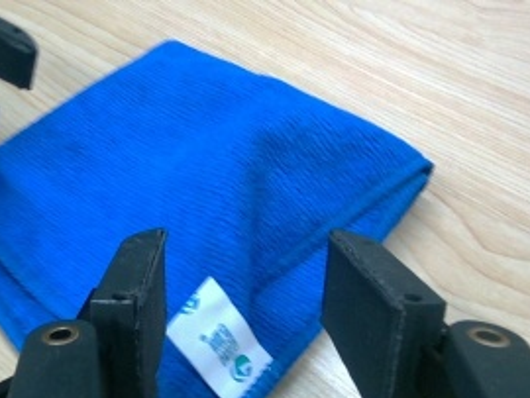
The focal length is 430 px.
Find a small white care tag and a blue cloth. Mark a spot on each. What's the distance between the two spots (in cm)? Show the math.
Small white care tag: at (209, 330), depth ≈ 13.5 cm
Blue cloth: at (236, 193), depth ≈ 15.5 cm
Gap across the image ≈ 4.7 cm
Depth gap = 15.5 - 13.5 = 2.0 cm
Distance = √(gap across the image² + depth gap²) = √(4.7² + 2.0²) = 5.1 cm
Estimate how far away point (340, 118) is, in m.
0.165
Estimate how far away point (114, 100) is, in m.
0.204
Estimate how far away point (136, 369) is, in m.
0.071
